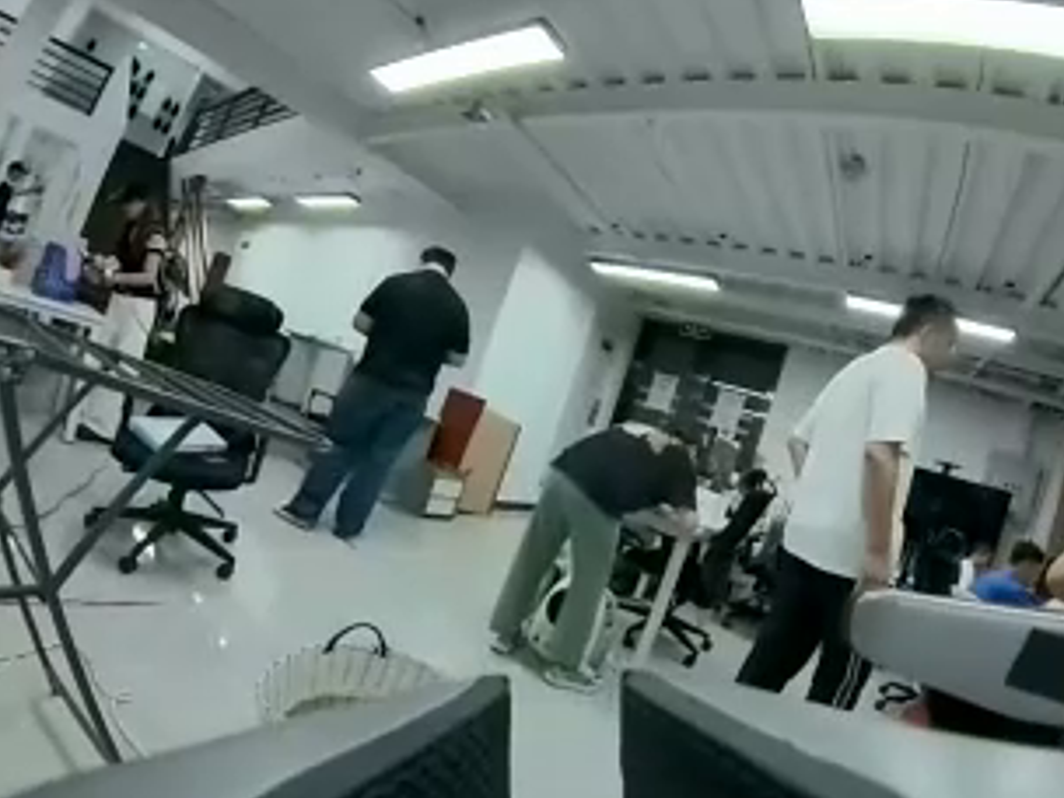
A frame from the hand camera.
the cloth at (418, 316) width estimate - 0.51 m
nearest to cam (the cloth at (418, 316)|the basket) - The basket
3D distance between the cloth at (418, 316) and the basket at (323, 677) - 2.06 m
